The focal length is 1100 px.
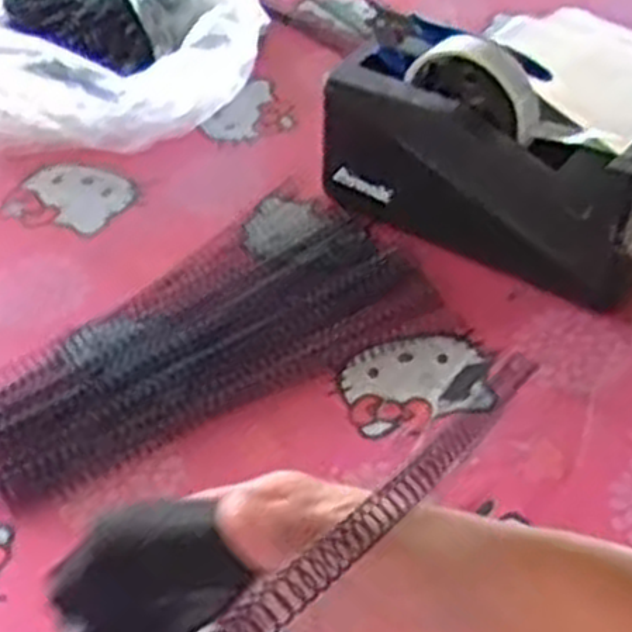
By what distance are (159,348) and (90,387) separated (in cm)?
4.7

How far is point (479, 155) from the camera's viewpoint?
63.8cm

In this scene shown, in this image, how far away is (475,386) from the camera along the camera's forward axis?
594 mm

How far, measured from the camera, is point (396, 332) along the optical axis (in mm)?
628

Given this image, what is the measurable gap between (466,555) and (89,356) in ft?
1.031

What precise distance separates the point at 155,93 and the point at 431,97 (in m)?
0.194

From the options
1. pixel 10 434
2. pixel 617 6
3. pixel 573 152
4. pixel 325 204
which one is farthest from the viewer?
pixel 617 6

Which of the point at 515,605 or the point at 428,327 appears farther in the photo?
the point at 428,327

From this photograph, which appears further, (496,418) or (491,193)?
(491,193)

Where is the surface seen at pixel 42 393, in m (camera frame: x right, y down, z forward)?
(-0.146, 0.041, 0.584)

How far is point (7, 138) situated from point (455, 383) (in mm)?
361

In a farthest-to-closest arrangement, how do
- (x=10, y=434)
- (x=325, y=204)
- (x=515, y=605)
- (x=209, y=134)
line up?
(x=209, y=134), (x=325, y=204), (x=10, y=434), (x=515, y=605)

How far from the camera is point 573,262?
2.087ft

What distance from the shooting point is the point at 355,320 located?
63.7 cm

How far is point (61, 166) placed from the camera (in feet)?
2.455

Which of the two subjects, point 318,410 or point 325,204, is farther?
point 325,204

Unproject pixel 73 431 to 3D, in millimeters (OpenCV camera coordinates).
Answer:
(-126, 60, 569)

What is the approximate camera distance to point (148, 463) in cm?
56.3

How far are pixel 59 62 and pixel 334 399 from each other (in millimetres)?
311

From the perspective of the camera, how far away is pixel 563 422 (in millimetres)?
583

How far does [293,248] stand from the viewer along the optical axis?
0.675m

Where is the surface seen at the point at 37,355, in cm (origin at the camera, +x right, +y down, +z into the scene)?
(-15.6, 2.2, 61.1)

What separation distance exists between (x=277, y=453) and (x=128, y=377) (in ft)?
0.308
